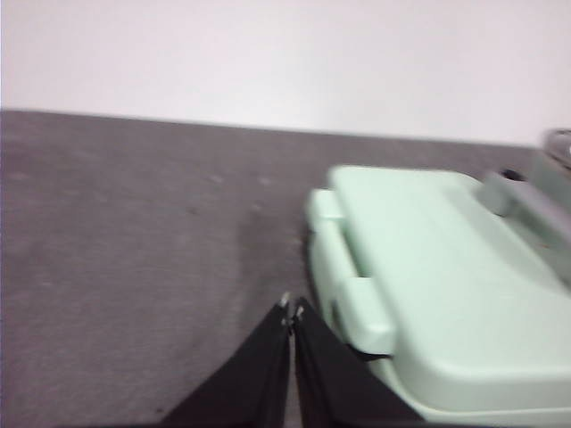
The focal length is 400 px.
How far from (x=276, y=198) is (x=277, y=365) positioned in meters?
0.439

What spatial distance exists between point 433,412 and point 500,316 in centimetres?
7.5

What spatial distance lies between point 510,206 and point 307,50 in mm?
439

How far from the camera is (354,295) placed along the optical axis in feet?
0.892

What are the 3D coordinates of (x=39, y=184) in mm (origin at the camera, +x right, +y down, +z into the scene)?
(-301, -36, 485)

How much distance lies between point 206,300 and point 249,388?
295mm

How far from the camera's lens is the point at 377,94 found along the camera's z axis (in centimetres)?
72.0

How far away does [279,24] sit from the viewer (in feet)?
2.096

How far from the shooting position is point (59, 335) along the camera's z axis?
1.018 feet

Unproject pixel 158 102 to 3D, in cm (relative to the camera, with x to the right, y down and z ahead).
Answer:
(-22.4, -18.7, 68.1)

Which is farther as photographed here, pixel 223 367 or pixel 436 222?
pixel 436 222

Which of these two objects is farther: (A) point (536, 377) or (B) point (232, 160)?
(B) point (232, 160)

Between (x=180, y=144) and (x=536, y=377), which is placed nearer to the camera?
(x=536, y=377)

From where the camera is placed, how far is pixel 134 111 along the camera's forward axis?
26.94 inches

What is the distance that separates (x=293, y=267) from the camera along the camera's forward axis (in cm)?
41.3

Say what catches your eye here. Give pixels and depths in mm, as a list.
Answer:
- grey table (135, 268): 382 mm

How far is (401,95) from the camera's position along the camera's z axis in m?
0.726

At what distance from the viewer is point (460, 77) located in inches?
28.41
